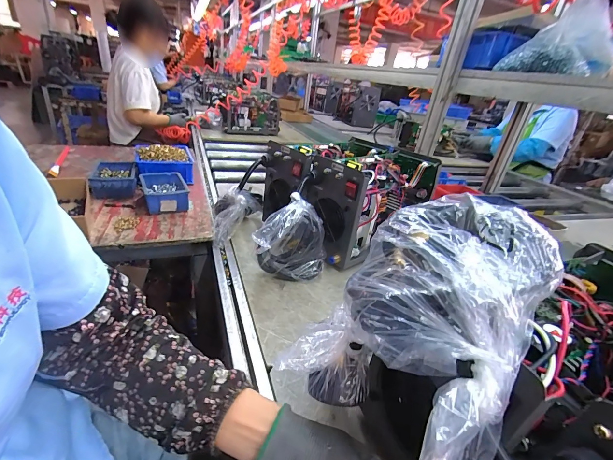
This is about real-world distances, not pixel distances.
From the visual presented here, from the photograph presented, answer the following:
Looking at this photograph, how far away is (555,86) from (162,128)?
1.664 metres

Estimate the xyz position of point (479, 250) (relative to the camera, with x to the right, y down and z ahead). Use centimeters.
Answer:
(11.2, 1.4, 20.3)

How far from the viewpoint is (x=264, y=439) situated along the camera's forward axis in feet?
0.857

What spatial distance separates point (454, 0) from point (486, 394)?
2609 mm

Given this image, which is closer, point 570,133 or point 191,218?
point 191,218

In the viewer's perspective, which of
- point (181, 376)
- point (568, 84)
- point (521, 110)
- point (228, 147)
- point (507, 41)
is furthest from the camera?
point (228, 147)

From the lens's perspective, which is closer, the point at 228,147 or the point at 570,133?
the point at 228,147

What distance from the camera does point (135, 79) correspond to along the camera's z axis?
4.686 ft

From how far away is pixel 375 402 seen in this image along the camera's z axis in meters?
0.321

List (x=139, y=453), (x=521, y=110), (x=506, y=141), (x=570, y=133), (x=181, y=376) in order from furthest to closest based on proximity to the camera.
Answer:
(x=570, y=133) > (x=506, y=141) > (x=521, y=110) > (x=139, y=453) > (x=181, y=376)

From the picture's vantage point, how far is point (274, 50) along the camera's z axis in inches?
87.38

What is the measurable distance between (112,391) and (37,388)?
4.22 inches

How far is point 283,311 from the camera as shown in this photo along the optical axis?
0.493m

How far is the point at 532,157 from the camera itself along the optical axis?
1854mm

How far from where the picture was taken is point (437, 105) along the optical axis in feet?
2.987

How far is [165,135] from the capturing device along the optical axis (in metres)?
1.671

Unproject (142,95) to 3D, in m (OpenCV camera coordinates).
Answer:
(-0.798, -0.650, 1.457)

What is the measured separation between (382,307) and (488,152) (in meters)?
2.125

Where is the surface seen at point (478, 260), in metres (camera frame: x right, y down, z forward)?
(0.109, 0.019, 0.197)

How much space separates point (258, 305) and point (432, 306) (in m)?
0.350

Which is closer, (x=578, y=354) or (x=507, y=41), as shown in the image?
(x=578, y=354)

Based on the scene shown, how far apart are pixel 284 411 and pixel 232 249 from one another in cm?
41.0

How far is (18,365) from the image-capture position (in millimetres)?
209
